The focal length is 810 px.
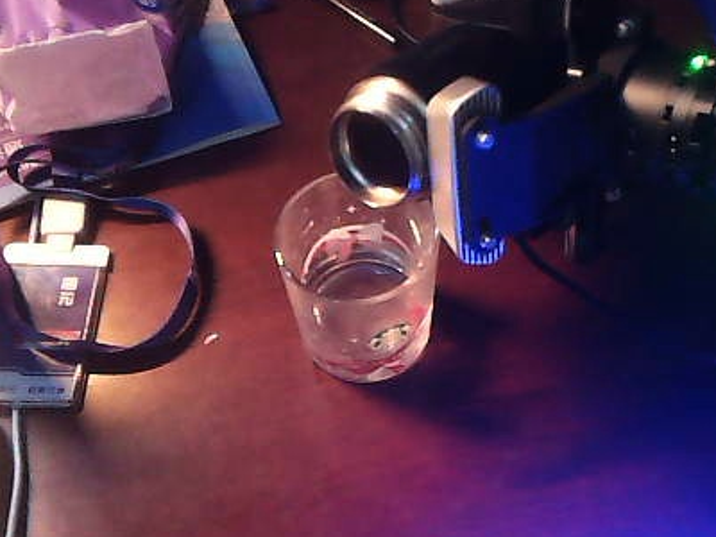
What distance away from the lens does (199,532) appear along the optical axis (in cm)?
40.3

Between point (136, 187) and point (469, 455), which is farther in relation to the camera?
point (136, 187)

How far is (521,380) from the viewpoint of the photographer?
437mm

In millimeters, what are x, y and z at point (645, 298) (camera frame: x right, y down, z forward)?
(165, 17, 461)

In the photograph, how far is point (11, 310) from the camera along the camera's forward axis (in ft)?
1.530

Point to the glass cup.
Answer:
(358, 299)

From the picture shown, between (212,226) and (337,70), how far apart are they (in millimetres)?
148

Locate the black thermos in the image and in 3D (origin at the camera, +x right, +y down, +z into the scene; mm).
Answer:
(385, 142), at (11, -51, 333)

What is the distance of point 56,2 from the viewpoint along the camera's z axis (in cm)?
47.4

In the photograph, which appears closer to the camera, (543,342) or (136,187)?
(543,342)

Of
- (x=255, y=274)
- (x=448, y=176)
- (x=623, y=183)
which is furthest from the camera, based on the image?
(x=255, y=274)

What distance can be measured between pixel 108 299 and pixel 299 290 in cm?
15.4

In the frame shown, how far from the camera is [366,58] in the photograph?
574 mm

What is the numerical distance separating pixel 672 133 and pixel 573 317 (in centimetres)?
15.3

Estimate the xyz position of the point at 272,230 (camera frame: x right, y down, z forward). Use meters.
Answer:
(-0.052, -0.023, 0.500)

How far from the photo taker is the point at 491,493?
0.405 metres

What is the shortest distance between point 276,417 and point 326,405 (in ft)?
0.090

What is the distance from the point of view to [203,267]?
488 mm

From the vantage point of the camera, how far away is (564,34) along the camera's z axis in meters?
0.342
